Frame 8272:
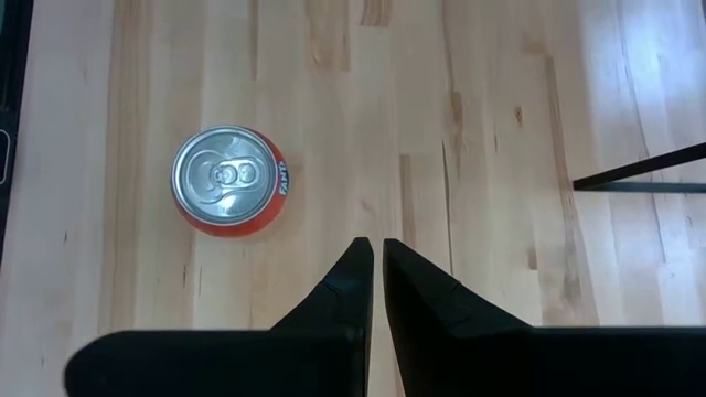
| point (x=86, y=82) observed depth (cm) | 30.2 |
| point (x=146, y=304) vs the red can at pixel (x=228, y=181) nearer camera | red can at pixel (x=228, y=181) |
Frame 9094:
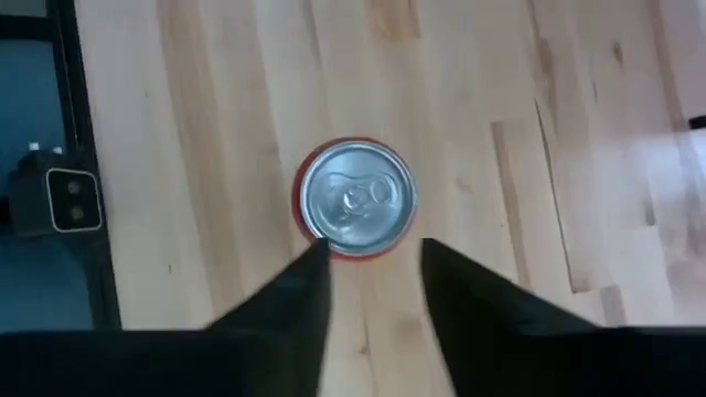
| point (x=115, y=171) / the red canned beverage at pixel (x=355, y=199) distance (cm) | 22.0 |
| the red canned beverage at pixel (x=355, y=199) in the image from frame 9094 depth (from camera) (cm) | 16.8 |
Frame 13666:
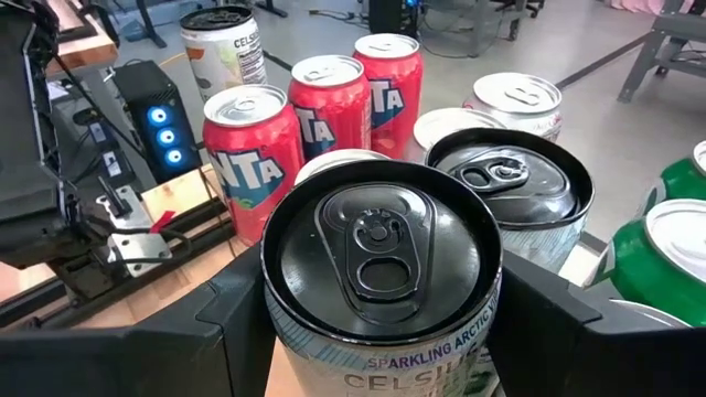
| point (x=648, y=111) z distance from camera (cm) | 221.7 |
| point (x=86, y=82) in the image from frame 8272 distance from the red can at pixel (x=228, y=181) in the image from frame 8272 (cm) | 21.7 |
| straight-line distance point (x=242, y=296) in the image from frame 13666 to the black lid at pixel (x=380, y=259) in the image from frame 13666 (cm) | 3.0 |
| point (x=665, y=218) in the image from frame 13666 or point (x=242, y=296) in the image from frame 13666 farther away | point (x=665, y=218) in the image from frame 13666 |
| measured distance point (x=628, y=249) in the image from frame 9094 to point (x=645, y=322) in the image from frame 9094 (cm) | 6.2 |
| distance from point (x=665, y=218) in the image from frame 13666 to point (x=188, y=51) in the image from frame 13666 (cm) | 30.1 |
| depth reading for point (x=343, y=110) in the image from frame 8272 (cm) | 33.3 |
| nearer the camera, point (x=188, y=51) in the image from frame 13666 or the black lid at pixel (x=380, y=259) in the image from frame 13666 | black lid at pixel (x=380, y=259) in the image from frame 13666 |
